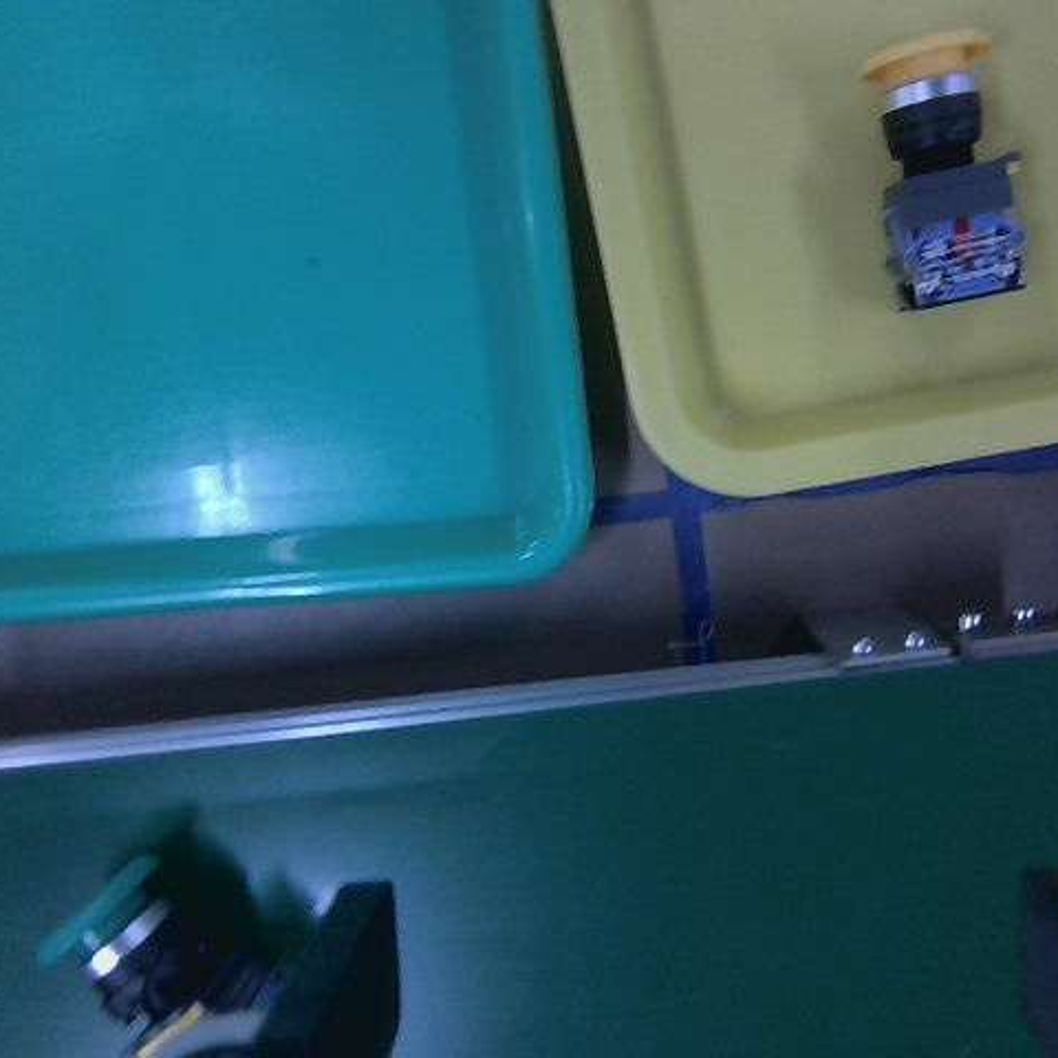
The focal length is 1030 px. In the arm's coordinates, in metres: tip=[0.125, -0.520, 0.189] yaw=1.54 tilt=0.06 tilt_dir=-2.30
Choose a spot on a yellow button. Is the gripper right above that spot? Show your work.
Yellow button: pixel (942, 188)
Going straight down, the gripper lands at: (691, 703)
Gap right in the picture: about 0.075 m
Gap up in the picture: about 0.145 m
Picture right, in the arm's axes = (cos(yaw), sin(yaw)) = (cos(1.54), sin(1.54)) = (0.031, 1.000)
Picture up, in the arm's axes = (-sin(yaw), cos(yaw)) = (-1.000, 0.031)
Move = gap right * picture right + gap up * picture up = 0.075 * (0.031, 1.000) + 0.145 * (-1.000, 0.031) = (-0.143, 0.079) m
Target = tip + move = (0.125, -0.520) + (-0.143, 0.079) = (-0.018, -0.441) m
Length of the move = sqrt((-0.143)^2 + 0.079^2) = 0.163 m
Lined up (within 0.02 m)? 0.163 >= 0.02, so no
